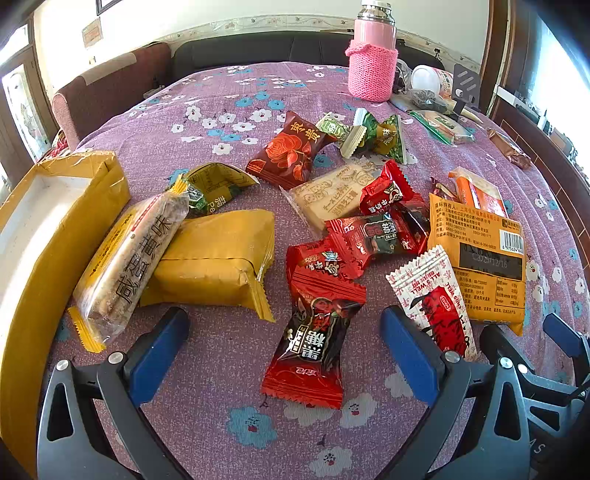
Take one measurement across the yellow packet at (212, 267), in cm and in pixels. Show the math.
Actual span ≈ 4.8 cm
Endpoints: (208, 305), (219, 213)
Span in pixels = √((219 − 208)² + (305 − 213)²) = 93 px
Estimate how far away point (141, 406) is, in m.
0.080
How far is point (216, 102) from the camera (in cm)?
25.0
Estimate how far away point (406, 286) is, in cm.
9.6
